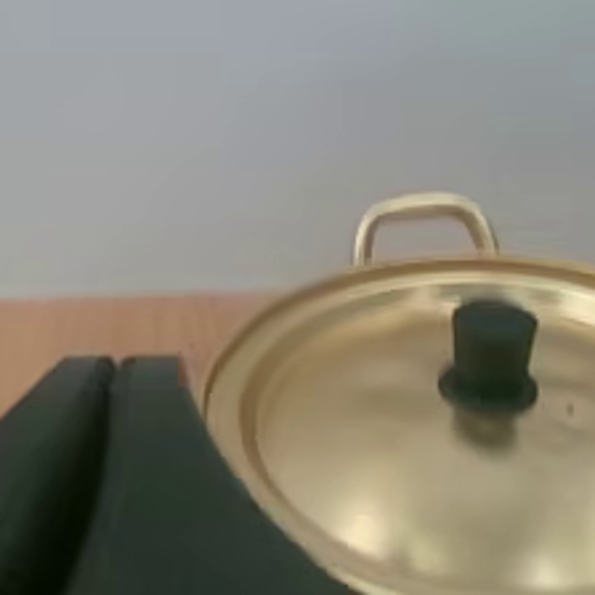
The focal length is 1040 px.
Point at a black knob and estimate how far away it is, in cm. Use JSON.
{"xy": [487, 349], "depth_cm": 28.5}
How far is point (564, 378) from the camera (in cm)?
30.6
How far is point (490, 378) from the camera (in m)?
0.288
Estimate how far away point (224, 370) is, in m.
0.329
